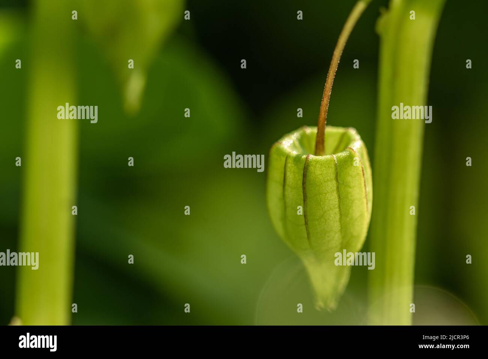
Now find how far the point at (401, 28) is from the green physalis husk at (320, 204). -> 26 mm
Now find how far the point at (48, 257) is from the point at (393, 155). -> 53 mm
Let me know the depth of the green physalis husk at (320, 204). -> 120 mm
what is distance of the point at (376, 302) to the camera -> 126 mm
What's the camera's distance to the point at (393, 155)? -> 122 mm
